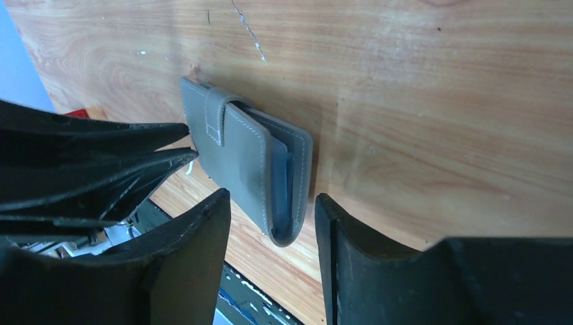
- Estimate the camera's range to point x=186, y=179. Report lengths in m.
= 0.30
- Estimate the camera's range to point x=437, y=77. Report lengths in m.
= 0.10
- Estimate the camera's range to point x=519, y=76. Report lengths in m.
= 0.09
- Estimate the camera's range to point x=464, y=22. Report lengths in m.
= 0.09
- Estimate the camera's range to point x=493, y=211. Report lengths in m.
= 0.11
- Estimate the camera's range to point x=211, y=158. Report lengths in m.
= 0.19
